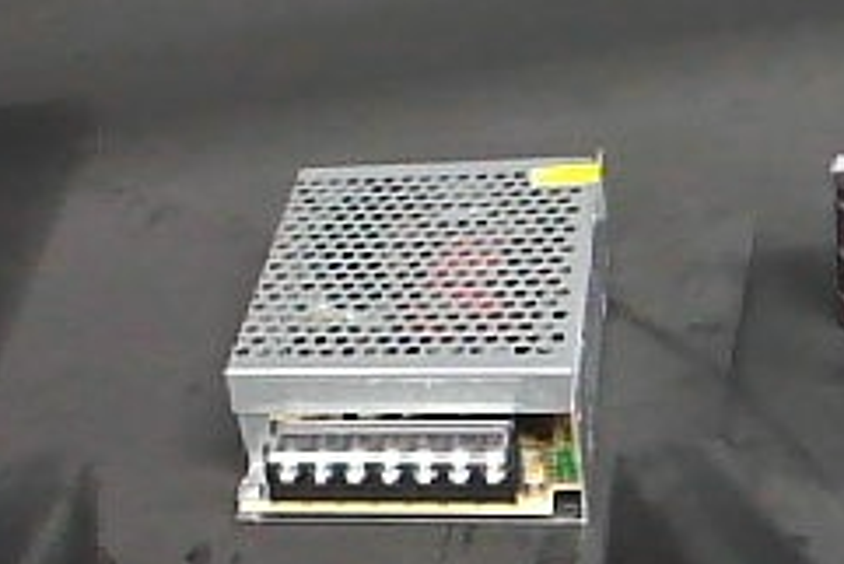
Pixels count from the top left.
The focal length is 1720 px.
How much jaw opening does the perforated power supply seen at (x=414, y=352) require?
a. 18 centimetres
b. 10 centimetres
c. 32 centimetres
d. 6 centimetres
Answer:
b.
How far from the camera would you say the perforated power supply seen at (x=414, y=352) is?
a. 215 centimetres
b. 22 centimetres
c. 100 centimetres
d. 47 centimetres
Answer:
d.
